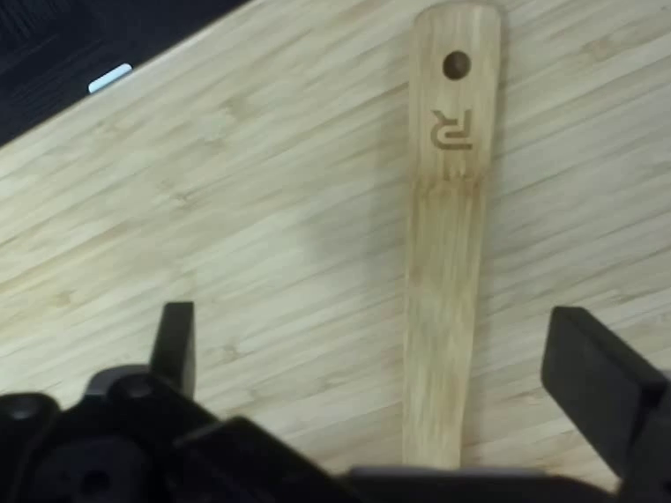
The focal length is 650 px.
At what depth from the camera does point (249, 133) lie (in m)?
0.210

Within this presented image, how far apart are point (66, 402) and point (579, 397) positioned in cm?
20.3

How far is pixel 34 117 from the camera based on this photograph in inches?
39.78

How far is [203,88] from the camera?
0.202m

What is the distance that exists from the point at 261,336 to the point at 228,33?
0.374ft

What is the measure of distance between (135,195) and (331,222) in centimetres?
6.9

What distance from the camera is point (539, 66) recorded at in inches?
8.04

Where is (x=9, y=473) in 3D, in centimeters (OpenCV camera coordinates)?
(-4.6, 3.2, 8.7)

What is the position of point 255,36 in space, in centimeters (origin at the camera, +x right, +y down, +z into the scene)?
(-2.5, -6.6, 19.6)

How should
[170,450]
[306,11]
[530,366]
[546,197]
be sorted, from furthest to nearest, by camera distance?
[530,366] → [546,197] → [306,11] → [170,450]

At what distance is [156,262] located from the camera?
0.232 m

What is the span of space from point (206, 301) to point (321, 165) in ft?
0.227

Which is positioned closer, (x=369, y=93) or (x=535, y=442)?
(x=369, y=93)

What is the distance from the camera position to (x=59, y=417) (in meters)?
0.104

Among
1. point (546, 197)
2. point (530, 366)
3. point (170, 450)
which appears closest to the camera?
point (170, 450)

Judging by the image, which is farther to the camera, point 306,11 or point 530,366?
point 530,366

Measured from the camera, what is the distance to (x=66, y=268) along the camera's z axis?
0.232 metres

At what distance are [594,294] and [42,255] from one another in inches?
7.84

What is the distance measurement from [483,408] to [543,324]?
43 mm

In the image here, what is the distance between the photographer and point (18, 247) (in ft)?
0.746

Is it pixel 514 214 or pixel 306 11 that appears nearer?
pixel 306 11

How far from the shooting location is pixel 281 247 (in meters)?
0.231

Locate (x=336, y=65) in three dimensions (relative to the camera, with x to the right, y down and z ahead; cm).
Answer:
(0.0, -5.8, 20.1)
